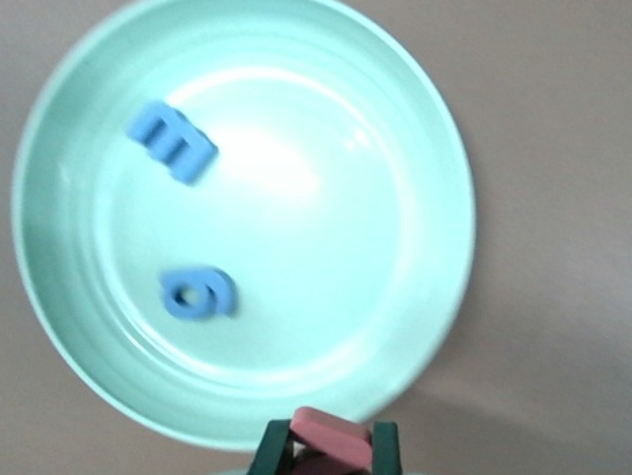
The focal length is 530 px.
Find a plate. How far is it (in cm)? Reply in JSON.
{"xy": [330, 204], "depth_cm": 24.2}
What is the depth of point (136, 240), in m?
0.249
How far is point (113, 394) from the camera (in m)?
0.235
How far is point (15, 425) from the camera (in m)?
0.266
